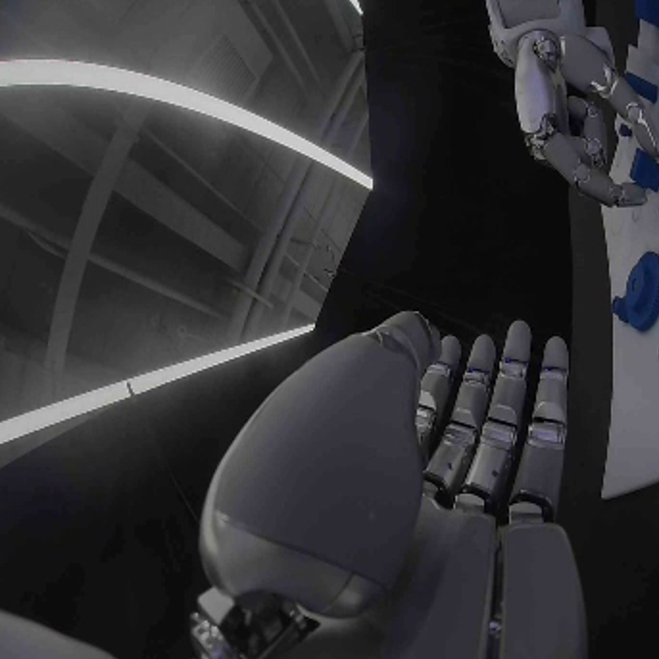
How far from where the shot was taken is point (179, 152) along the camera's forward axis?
1884 mm

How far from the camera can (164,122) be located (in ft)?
5.553

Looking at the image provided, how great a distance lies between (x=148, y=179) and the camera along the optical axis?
5.471 feet

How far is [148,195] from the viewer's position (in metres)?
1.701

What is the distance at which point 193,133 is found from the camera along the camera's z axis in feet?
6.277
